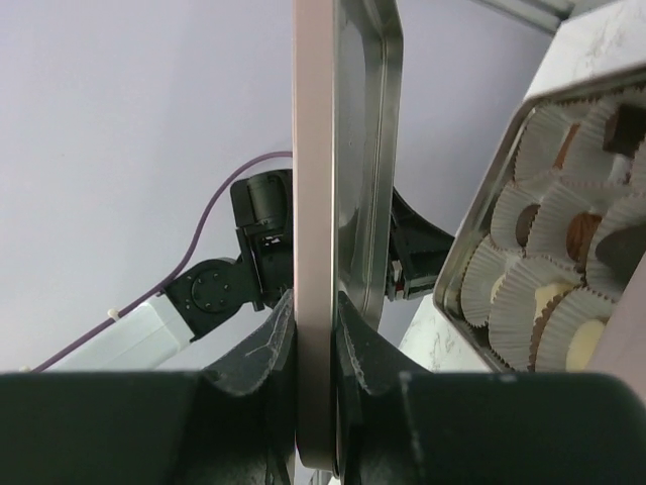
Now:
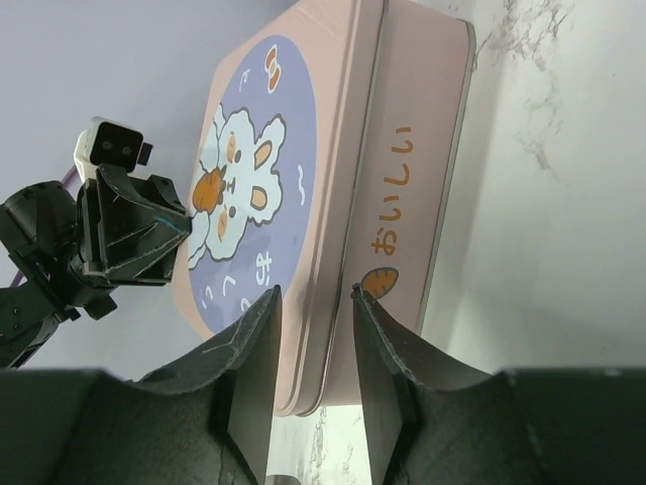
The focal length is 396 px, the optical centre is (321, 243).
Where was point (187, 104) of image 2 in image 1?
[401, 116]
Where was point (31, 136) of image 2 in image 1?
[267, 123]
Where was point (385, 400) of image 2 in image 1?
on the gripper
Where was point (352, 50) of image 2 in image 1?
out of view
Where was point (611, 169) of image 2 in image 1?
out of view
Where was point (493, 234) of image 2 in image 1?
out of view
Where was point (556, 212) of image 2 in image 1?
out of view
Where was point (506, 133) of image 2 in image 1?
out of view
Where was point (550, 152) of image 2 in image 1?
out of view
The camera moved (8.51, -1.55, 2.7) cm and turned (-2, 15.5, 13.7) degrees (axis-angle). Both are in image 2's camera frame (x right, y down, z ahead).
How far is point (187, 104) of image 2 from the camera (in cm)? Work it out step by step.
Match in image 1: (401, 116)
Lens distortion: small
Corrected for the turn = (401, 116) rotated by (2, -15.5, -13.7) degrees = (260, 99)
Parallax in x = 260 − 187 = 73 px
Pixels from centre = 260 − 321 = -61 px
Depth = (focal length × move right − pixels from centre × move ahead) / parallax = (396 × 8.51 − (-61) × 2.7) / 73 = (3369.96 − (-164.7)) / 73 = 3534.66 / 73 = 48.4 cm
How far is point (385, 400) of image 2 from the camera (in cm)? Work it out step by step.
Match in image 1: it moves with the camera, so can't triangulate
Estimated depth ≈ 7.6 cm
